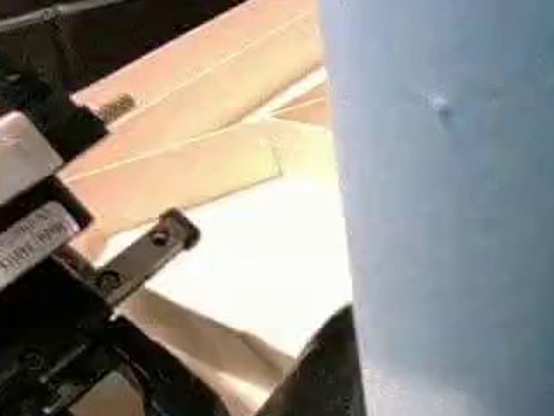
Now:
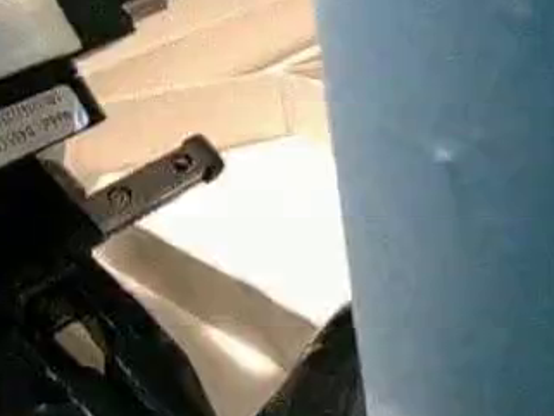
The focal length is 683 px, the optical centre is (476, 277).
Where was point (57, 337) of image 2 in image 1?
[73, 410]
